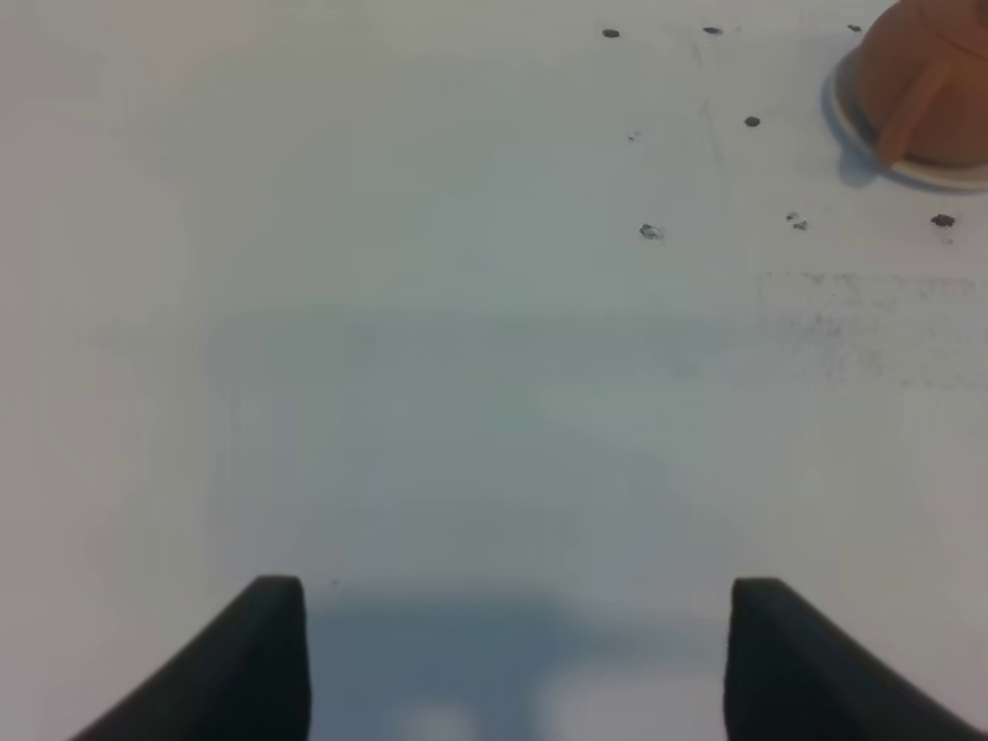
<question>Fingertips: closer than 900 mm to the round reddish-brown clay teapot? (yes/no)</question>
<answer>Yes</answer>
